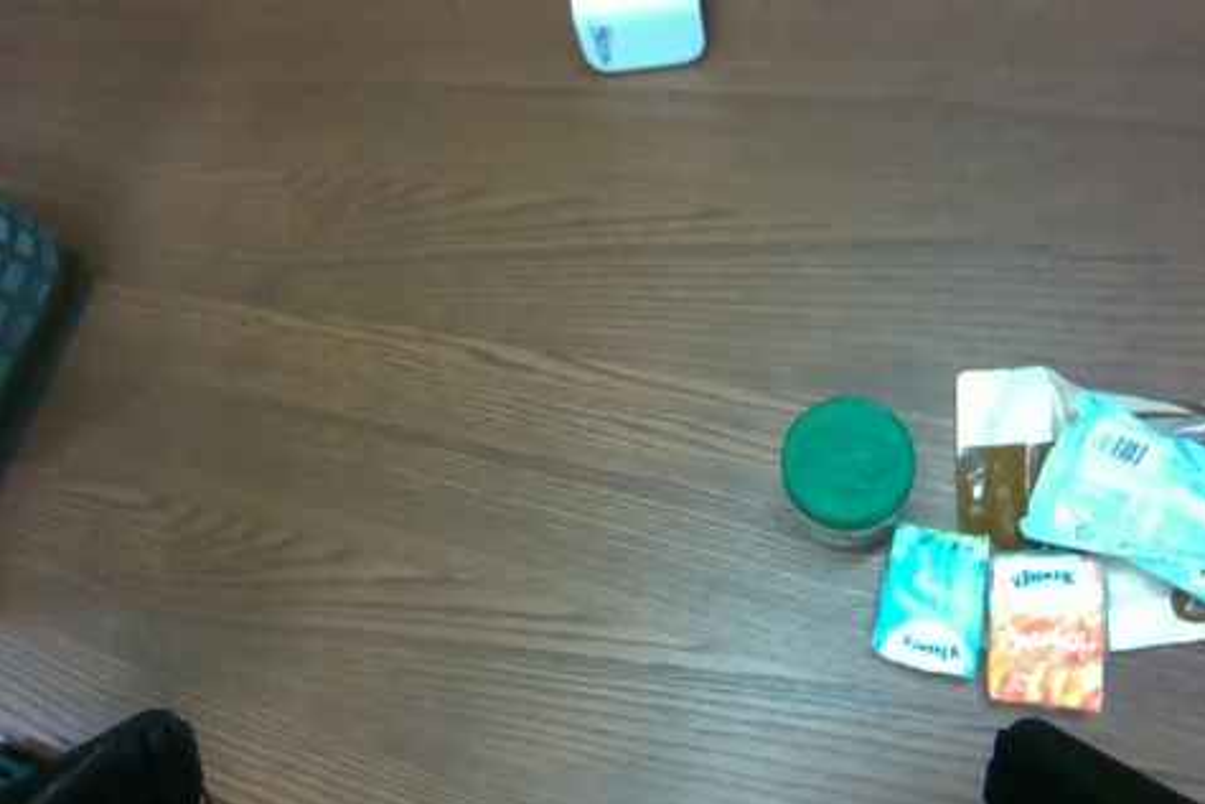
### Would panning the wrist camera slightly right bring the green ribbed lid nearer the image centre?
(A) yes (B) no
A

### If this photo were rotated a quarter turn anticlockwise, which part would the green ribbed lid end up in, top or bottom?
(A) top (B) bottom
A

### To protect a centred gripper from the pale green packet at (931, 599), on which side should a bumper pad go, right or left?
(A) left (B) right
B

